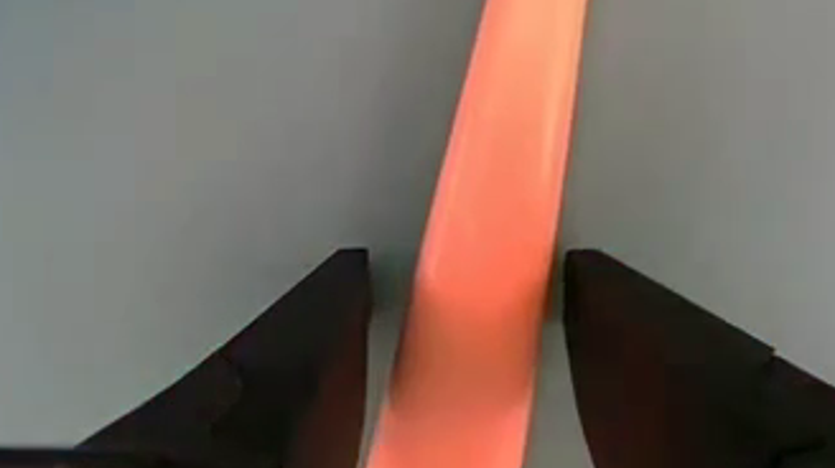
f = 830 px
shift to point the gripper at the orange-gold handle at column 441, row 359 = Left: 0.4 centimetres / down: 0.3 centimetres.
